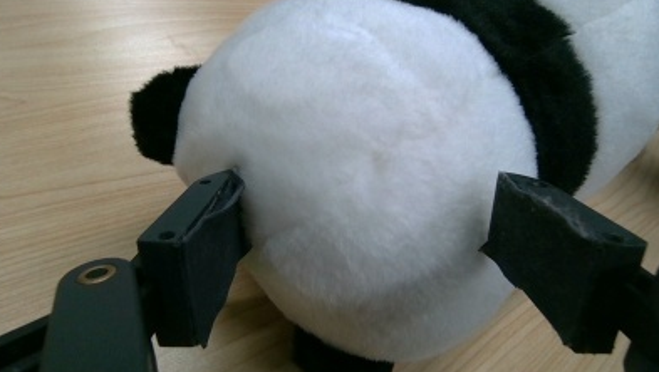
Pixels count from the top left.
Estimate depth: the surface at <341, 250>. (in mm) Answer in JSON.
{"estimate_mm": 104}
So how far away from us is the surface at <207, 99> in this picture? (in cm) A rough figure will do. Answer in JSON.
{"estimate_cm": 12}
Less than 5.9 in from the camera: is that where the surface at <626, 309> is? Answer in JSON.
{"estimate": true}
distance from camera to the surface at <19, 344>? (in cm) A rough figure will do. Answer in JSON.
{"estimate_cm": 6}
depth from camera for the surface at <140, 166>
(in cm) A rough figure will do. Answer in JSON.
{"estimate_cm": 18}
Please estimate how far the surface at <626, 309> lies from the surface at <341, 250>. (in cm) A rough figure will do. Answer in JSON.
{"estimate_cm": 6}
